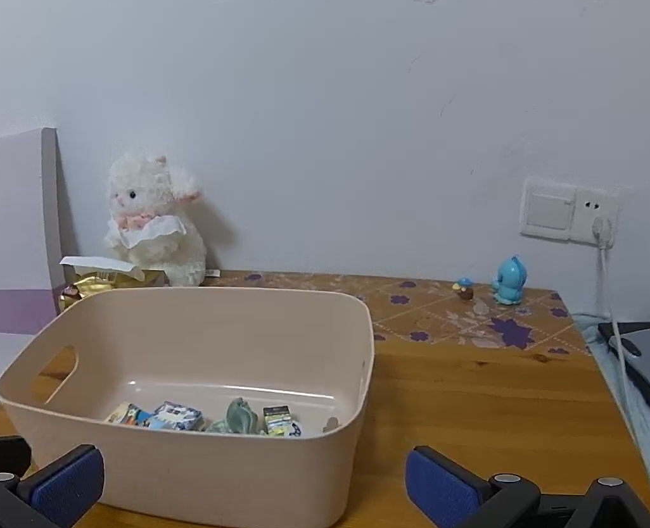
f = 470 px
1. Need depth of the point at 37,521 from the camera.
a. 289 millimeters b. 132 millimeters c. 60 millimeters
c
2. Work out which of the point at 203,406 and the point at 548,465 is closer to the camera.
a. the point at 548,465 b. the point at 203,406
a
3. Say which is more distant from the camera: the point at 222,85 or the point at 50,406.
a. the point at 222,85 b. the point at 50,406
a
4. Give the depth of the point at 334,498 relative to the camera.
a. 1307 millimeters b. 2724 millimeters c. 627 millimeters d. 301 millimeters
d
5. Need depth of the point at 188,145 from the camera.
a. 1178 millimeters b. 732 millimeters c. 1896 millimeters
b
